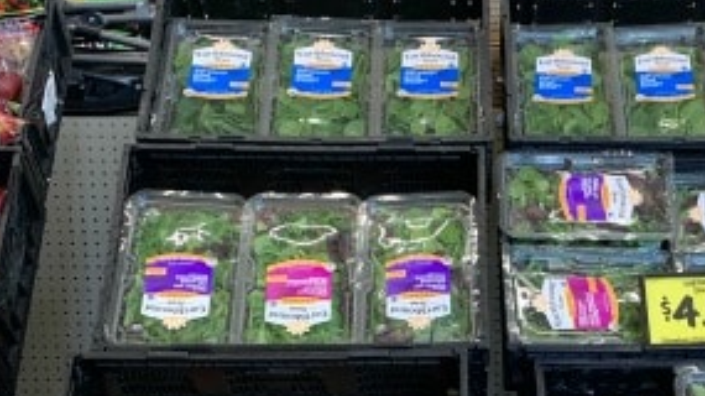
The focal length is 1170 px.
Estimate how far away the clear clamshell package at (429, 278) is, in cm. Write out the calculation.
Edges: (421, 194), (421, 343)
Actual size ≈ 30.0 cm
Size in the image = 343 − 194 = 149 px
Distance from the camera = focal length × actual size / size in the image = 1170 × 30.0 / 149 = 235.6 cm
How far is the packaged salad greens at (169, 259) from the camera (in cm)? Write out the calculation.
Edges: (177, 191), (178, 346)
Actual size ≈ 30.4 cm
Size in the image = √((178 − 177)² + (346 − 191)²) = 155 px
Distance from the camera = focal length × actual size / size in the image = 1170 × 30.4 / 155 = 229.5 cm
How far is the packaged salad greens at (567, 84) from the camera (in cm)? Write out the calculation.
Edges: (560, 25), (560, 142)
Actual size ≈ 26.1 cm
Size in the image = 142 − 25 = 117 px
Distance from the camera = focal length × actual size / size in the image = 1170 × 26.1 / 117 = 261.0 cm
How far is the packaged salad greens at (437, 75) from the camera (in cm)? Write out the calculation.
Edges: (429, 25), (429, 140)
Actual size ≈ 25.6 cm
Size in the image = 140 − 25 = 115 px
Distance from the camera = focal length × actual size / size in the image = 1170 × 25.6 / 115 = 260.5 cm
